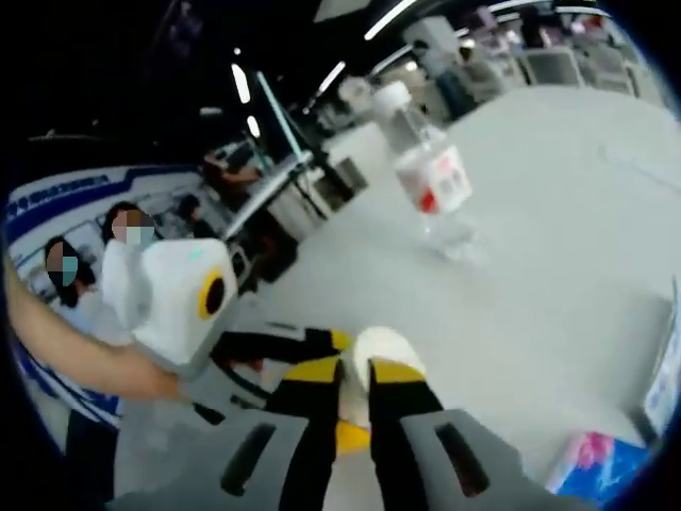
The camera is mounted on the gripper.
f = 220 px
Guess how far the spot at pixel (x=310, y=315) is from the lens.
0.301 meters.
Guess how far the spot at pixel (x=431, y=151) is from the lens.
0.152 meters.
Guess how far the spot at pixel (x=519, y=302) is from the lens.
0.145 meters.
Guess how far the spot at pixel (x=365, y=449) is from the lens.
0.130 meters.
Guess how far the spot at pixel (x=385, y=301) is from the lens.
0.239 meters.
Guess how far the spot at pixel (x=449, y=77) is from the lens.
2.081 meters.
